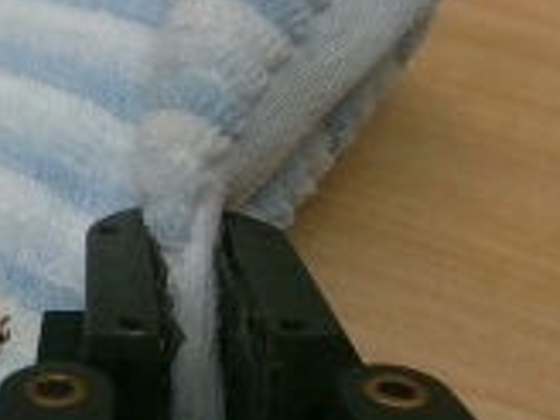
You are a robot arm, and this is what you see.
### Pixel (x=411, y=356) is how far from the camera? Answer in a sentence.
The camera's distance to pixel (x=411, y=356) comes out to 4.9 in.

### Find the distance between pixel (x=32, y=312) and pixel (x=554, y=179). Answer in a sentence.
The actual distance between pixel (x=32, y=312) and pixel (x=554, y=179) is close to 3.8 in.

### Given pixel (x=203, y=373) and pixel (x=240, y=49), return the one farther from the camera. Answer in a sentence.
Seen from the camera, of pixel (x=203, y=373) and pixel (x=240, y=49) the further one is pixel (x=240, y=49).

